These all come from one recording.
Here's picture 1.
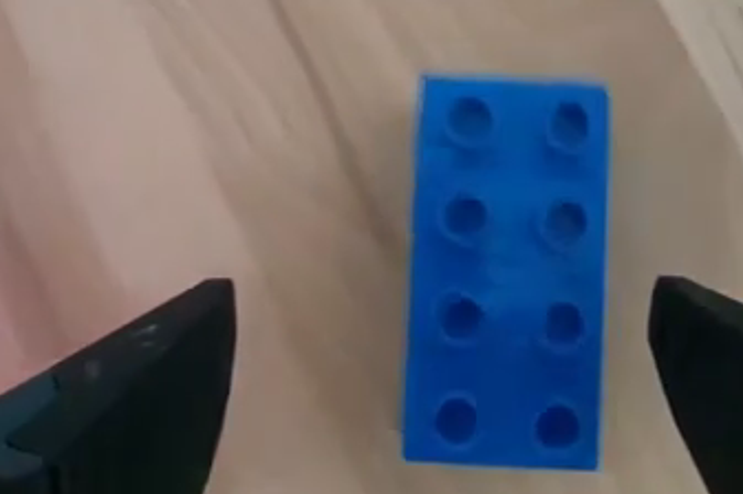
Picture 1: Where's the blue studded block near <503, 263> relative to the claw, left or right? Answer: Right
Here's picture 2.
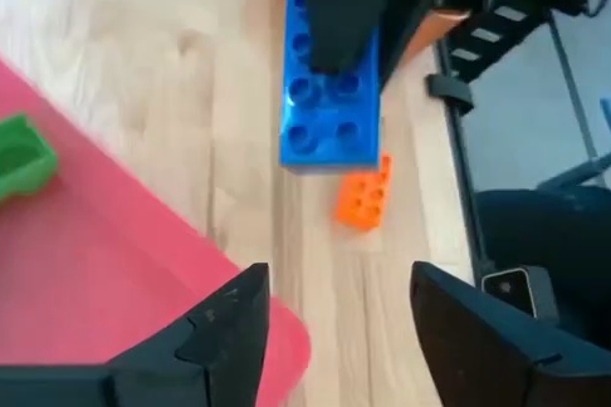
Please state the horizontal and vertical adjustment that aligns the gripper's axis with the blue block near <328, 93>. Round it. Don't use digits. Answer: Zero inches left / two inches up
